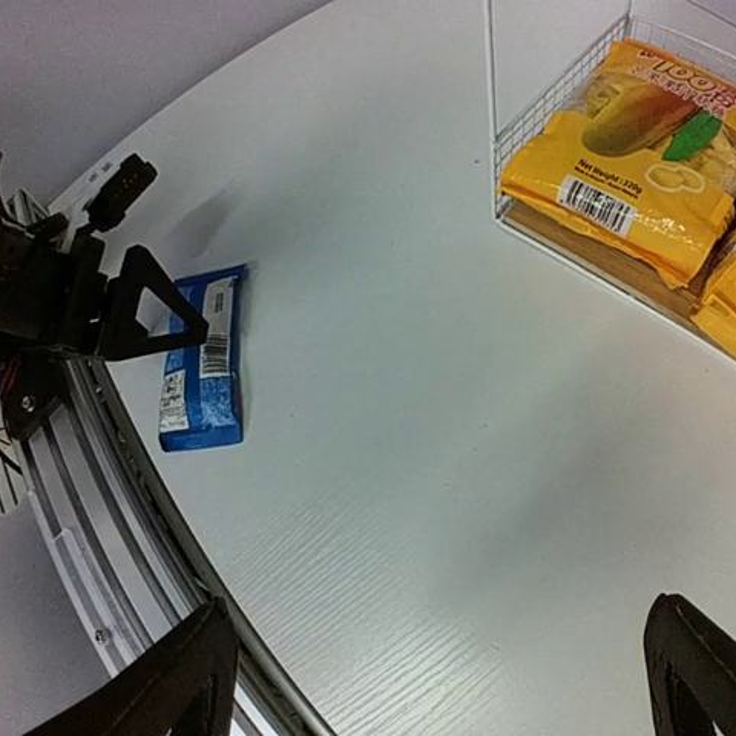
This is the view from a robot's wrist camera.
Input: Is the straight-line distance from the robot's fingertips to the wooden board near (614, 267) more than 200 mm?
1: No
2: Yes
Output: 2: Yes
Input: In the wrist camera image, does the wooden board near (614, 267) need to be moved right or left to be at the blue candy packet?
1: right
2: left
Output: 2: left
